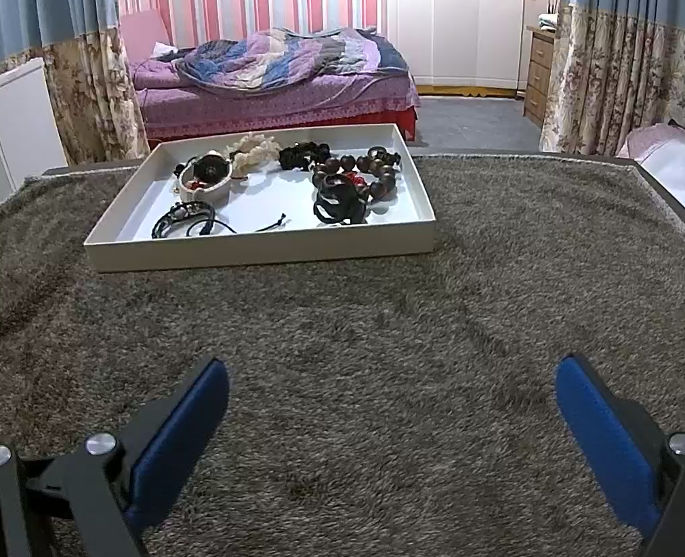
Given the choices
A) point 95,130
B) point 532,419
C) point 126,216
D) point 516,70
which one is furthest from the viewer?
point 516,70

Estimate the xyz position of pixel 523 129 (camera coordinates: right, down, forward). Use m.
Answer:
(1.303, -1.070, 2.687)

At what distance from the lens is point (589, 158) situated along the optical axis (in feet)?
1.695

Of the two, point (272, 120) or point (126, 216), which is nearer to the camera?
point (126, 216)

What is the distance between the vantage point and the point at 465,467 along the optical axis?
0.211 meters

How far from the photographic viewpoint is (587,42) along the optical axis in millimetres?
1215

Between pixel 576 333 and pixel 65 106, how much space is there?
1.805m

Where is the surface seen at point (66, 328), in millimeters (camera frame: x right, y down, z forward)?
(-244, 50, 307)

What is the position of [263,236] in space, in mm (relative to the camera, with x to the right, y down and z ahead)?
(-66, -34, 343)

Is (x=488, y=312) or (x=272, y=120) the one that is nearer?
(x=488, y=312)

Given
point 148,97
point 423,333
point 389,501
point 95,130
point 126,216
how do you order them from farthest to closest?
point 148,97 > point 95,130 > point 126,216 > point 423,333 > point 389,501

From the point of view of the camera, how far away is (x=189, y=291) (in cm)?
34.2

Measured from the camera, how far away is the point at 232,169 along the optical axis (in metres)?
0.465

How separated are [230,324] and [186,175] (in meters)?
0.228

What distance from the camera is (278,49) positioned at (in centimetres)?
248.1

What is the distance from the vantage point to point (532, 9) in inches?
110.78

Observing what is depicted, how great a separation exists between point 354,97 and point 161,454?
2.254 meters

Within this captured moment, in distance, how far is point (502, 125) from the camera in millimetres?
2782

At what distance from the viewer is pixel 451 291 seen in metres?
0.325

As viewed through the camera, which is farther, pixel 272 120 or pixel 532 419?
pixel 272 120

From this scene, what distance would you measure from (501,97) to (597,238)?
3.606m

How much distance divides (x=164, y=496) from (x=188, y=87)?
8.253 ft

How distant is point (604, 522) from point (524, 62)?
12.841 feet
